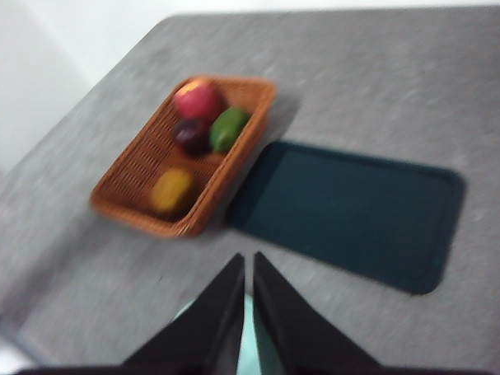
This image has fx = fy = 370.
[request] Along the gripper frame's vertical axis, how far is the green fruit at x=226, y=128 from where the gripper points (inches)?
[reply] The gripper's vertical error to the green fruit at x=226, y=128, expressed in its own frame, is 2.2 in down.
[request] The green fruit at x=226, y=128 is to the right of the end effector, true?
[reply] no
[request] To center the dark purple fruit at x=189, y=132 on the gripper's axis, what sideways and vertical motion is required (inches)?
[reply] Shift 3.3 in to the left and 2.6 in down.
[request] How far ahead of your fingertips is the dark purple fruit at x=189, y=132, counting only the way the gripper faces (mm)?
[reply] Looks like 431 mm.
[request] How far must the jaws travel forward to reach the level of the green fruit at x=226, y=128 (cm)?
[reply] Close to 42.0 cm.
